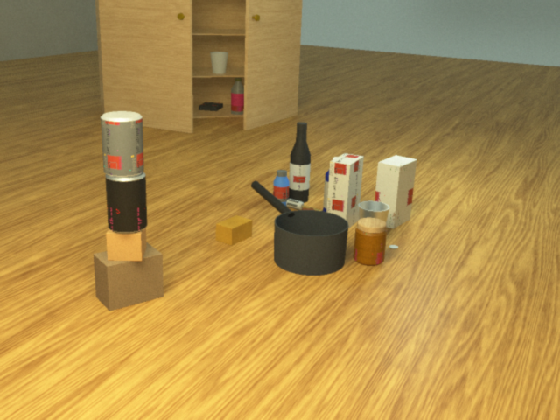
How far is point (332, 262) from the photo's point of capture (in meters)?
1.45

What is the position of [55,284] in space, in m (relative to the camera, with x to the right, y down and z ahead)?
(-0.467, 0.156, 1.362)

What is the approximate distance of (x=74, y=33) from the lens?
507.8 centimetres

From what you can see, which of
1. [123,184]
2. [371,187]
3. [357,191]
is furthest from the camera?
[371,187]

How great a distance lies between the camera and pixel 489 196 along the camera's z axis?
2.04 meters

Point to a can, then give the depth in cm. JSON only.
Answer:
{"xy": [122, 143], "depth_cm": 117.6}

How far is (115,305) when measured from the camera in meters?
1.27

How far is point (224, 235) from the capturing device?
5.242ft

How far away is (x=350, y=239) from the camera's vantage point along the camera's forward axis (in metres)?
1.66

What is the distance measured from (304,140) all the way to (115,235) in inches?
30.41

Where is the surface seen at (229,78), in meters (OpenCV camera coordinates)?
(-0.251, -0.657, 3.265)

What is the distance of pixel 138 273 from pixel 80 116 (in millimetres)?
1830

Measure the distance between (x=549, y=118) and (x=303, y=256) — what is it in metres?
2.33

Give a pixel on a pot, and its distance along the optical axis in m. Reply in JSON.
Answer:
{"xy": [306, 248], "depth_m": 1.426}

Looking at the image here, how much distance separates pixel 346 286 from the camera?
140.4cm

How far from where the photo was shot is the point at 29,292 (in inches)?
52.14

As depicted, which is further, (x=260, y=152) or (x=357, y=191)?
(x=260, y=152)

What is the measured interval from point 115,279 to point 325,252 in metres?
0.45

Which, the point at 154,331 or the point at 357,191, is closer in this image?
the point at 154,331
